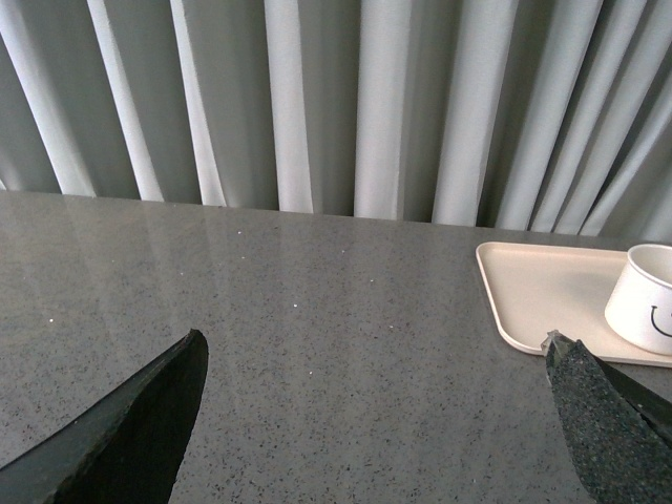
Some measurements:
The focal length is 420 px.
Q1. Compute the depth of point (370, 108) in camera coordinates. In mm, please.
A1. 599 millimeters

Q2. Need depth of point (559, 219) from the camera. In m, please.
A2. 0.665 meters

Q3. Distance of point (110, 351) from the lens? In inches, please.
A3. 16.8 inches

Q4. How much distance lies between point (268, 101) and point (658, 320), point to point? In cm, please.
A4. 56.8 centimeters

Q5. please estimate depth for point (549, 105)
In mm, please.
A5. 559 millimeters

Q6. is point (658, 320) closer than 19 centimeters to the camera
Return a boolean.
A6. False

